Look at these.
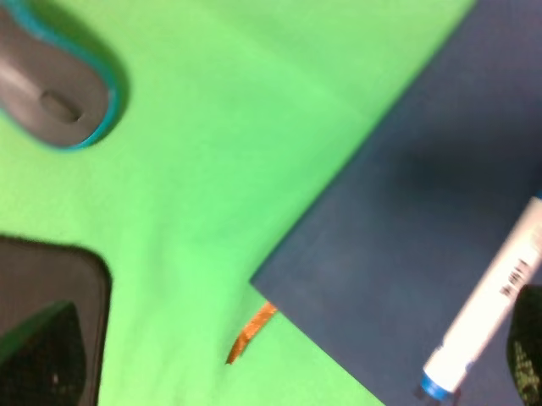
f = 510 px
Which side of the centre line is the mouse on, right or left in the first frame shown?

left

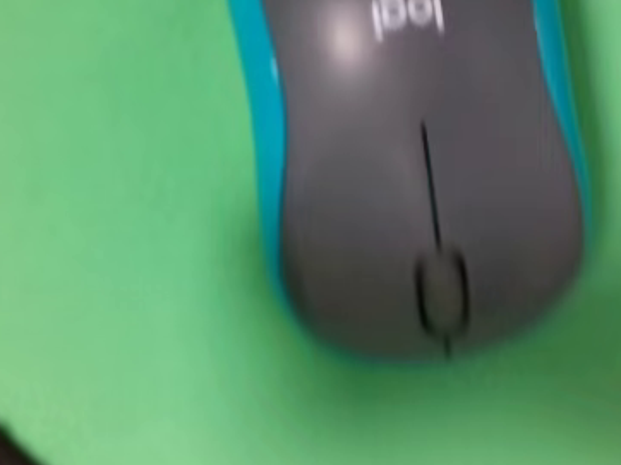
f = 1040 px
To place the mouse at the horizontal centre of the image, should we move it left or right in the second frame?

left

